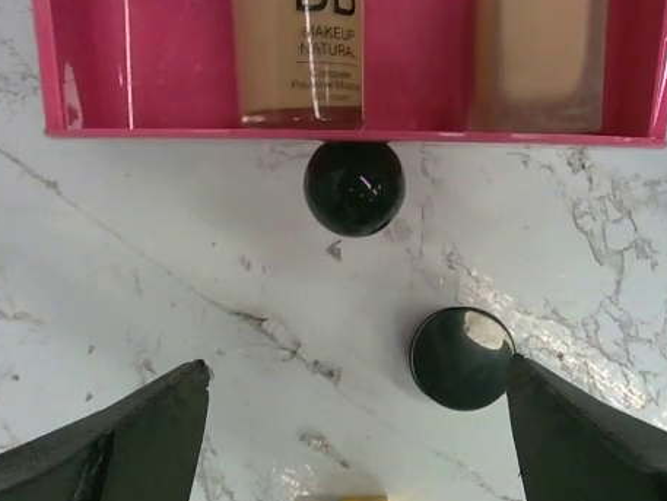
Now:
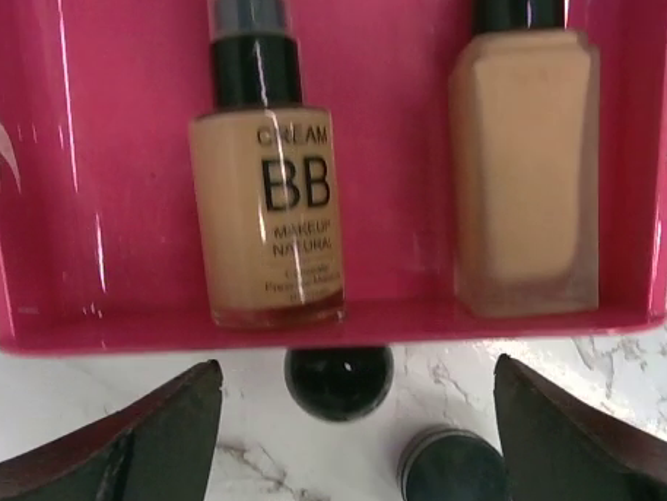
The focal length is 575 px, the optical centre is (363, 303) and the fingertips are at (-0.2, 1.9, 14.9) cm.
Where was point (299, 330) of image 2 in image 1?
[321, 128]
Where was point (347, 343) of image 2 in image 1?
[363, 140]
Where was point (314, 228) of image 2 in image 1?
[339, 34]
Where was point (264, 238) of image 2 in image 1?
[293, 36]
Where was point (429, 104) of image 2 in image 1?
out of view
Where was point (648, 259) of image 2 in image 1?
[653, 82]
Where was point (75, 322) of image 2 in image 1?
[114, 126]
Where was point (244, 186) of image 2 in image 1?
out of view
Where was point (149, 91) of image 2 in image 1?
out of view
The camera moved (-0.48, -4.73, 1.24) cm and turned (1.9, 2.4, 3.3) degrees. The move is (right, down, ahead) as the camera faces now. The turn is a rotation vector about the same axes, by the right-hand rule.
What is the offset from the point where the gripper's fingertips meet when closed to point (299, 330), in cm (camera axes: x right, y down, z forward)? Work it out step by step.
In image 1: (321, 128)
Lens distortion: small
With the camera's turn undone = (321, 128) rotated by (-1.9, -2.4, -3.3) degrees = (288, 151)
Parallax in y = 151 - 330 = -179 px
Pixels from centre = 151 - 303 = -152 px
Depth = (focal length * move down - pixels from centre * move ahead) / parallax = (575 * (-4.73) - (-152) * 1.24) / (-179) = (-2719.75 - (-188.48)) / (-179) = -2531.27 / (-179) = 14.1 cm
Right of the camera = (x - centre x) * depth / focal length = (299 - 363) * 14.1 / 575 = -1.6 cm
Down from the camera = (y - centre y) * depth / focal length = (330 - 303) * 14.1 / 575 = 0.7 cm
From the fingertips = (right, down, depth) - fingertips = (-1.6, 0.7, 14.1) - (-0.2, 1.9, 14.9) = (-1.4, -1.2, -0.8) cm
Between the fingers? maybe
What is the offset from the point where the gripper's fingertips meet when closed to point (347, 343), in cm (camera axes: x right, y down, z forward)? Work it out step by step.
In image 1: (363, 140)
Lens distortion: small
With the camera's turn undone = (363, 140) rotated by (-1.9, -2.4, -3.3) degrees = (330, 161)
Parallax in y = 161 - 343 = -182 px
Pixels from centre = 161 - 303 = -142 px
Depth = (focal length * move down - pixels from centre * move ahead) / parallax = (575 * (-4.73) - (-142) * 1.24) / (-182) = (-2719.75 - (-176.08)) / (-182) = -2543.67 / (-182) = 14.0 cm
Right of the camera = (x - centre x) * depth / focal length = (347 - 363) * 14.0 / 575 = -0.4 cm
Down from the camera = (y - centre y) * depth / focal length = (343 - 303) * 14.0 / 575 = 1.0 cm
From the fingertips = (right, down, depth) - fingertips = (-0.4, 1.0, 14.0) - (-0.2, 1.9, 14.9) = (-0.2, -0.9, -0.9) cm
Between the fingers? maybe
